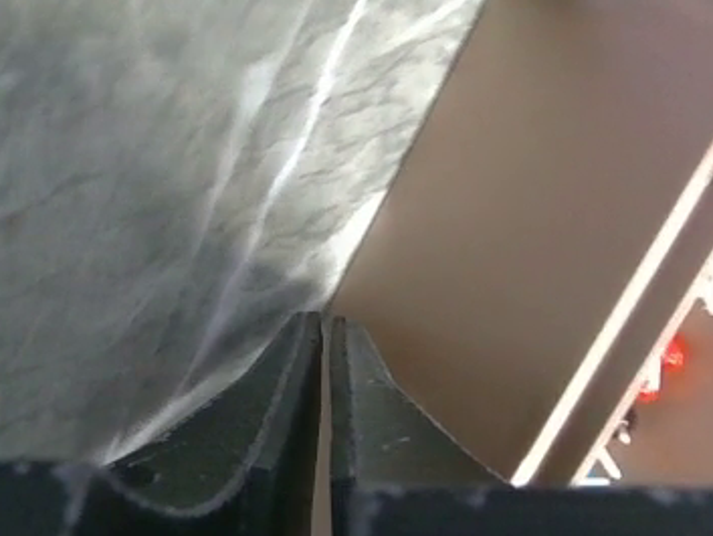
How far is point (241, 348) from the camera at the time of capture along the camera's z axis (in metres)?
0.15

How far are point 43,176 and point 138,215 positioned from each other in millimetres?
17

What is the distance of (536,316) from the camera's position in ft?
0.44

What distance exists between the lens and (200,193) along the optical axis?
125 mm

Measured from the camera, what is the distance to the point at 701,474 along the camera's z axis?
298 millimetres

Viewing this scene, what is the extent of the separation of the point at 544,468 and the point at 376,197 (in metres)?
0.06

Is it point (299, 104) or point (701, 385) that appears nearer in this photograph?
point (299, 104)

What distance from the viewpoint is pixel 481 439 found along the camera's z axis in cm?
13.6

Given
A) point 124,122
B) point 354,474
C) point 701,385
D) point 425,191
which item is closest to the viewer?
point 354,474

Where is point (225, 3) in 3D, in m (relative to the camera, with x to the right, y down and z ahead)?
(-0.018, -0.037, 0.110)

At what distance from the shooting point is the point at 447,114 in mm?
150

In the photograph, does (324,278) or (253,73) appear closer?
(253,73)

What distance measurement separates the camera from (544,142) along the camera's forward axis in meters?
0.14

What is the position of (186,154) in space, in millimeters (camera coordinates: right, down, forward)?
(-26, -17, 119)

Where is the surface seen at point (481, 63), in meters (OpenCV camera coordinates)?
(0.023, -0.038, 0.146)

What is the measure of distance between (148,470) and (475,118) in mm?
93

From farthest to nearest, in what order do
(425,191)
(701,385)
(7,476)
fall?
(701,385)
(425,191)
(7,476)

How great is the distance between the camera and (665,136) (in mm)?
122

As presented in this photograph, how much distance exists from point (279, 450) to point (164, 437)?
1.3 centimetres

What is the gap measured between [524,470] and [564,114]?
0.197 feet

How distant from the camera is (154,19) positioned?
10.5 cm

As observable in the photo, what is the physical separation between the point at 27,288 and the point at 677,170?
99 mm
